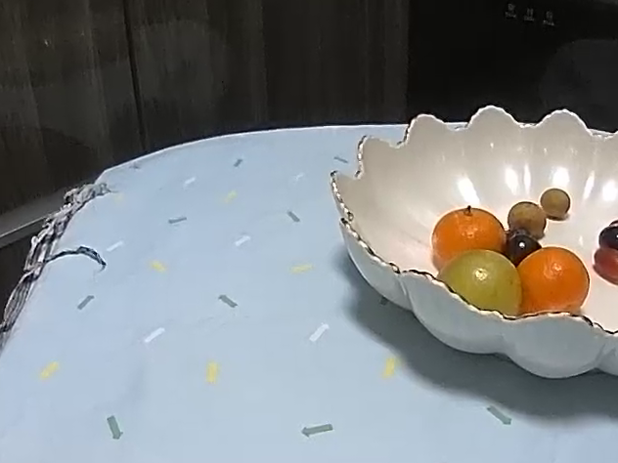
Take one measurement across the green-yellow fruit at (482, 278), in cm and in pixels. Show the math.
Real span ≈ 4.4 cm
Opposite edges: (441, 267), (521, 290)
Span in the image = √((521 − 441)² + (290 − 267)²) = 83 px
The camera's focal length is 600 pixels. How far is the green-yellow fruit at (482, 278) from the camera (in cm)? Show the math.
Depth = focal length × real span ÷ span in the image = 600 × 4.4 ÷ 83 = 31.8 cm
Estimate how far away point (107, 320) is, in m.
0.35
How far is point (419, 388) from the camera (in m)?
0.31
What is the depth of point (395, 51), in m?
0.84
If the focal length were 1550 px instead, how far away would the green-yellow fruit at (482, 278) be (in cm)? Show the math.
Depth = focal length × real span ÷ span in the image = 1550 × 4.4 ÷ 83 = 82.2 cm
